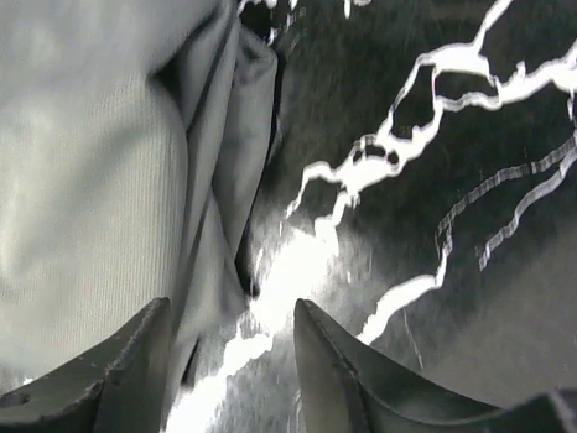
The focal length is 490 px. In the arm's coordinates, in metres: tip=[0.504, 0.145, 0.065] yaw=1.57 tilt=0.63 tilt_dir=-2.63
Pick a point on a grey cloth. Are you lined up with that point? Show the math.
Grey cloth: pixel (53, 110)
Where the gripper would land if lowered vertically: (274, 255)
Gap right in the picture ≈ -0.056 m
Gap up in the picture ≈ 0.059 m
Picture right, in the arm's axes = (cos(yaw), sin(yaw)) = (cos(1.57), sin(1.57)) = (0.001, 1.000)
Picture up, in the arm's axes = (-sin(yaw), cos(yaw)) = (-1.000, 0.001)
Move = gap right × picture right + gap up × picture up = -0.056 × (0.001, 1.000) + 0.059 × (-1.000, 0.001) = (-0.059, -0.056) m
New position = tip + move = (0.504, 0.145) + (-0.059, -0.056) = (0.445, 0.089) m
Distance to move = √((-0.059)² + (-0.056)²) = 0.081 m
Lined up (within 0.02 m)? 0.081 ≥ 0.02, so no
